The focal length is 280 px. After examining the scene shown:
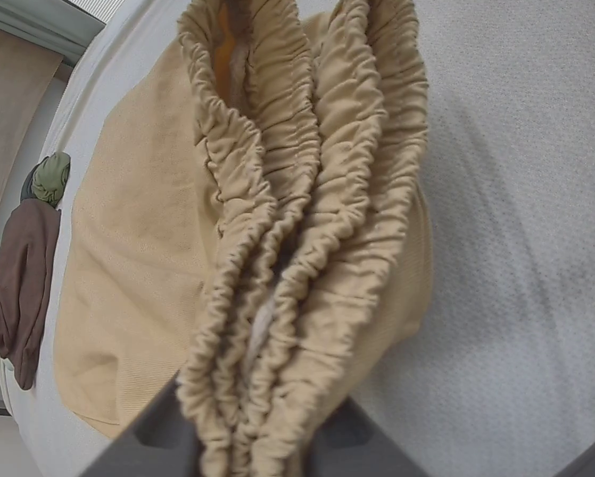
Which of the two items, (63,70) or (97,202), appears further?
(63,70)

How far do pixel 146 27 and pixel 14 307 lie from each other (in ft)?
1.692

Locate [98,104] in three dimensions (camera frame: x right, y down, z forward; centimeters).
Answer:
(-32.6, -21.6, 34.8)

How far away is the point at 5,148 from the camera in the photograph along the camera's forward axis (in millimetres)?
619

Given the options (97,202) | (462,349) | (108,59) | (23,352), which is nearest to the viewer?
(462,349)

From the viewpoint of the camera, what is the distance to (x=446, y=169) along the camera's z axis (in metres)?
0.084

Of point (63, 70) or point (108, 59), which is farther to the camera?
point (63, 70)

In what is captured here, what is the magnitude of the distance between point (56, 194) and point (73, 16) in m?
1.040

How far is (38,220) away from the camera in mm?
338

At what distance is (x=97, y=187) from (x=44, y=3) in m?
1.304

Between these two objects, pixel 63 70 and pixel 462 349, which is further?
pixel 63 70

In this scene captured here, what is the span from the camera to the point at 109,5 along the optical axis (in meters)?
0.756

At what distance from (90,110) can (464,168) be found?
21.84 inches

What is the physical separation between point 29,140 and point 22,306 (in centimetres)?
87.4

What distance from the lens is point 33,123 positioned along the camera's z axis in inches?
28.96

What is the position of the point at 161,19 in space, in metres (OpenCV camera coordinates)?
(-0.183, -0.306, 0.283)

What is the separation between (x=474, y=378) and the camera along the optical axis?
0.229 feet

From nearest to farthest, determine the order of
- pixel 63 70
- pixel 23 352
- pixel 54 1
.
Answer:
pixel 23 352, pixel 54 1, pixel 63 70

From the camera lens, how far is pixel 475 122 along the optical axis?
0.080m

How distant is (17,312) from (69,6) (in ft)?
4.038

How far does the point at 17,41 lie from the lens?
2.063 feet

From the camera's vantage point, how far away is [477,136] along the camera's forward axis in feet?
0.260

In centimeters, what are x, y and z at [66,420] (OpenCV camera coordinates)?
(-22.3, 19.8, 19.8)
